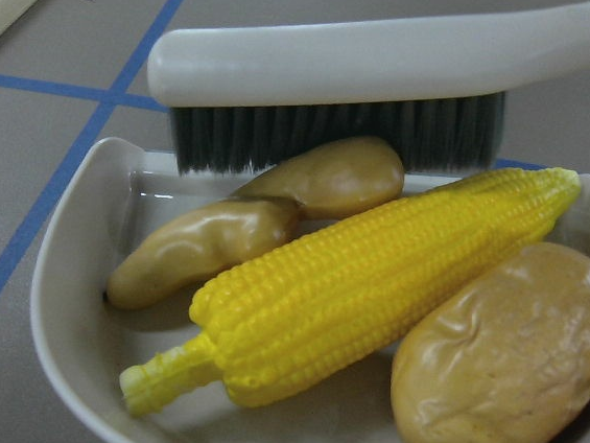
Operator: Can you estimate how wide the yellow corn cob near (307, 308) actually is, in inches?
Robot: 1.9 in or so.
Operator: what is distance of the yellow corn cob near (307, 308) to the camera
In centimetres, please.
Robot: It's roughly 16.0 cm from the lens.
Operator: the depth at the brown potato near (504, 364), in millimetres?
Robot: The depth is 147 mm.
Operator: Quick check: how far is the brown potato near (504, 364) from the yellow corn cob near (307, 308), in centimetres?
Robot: 6.3 cm or so.
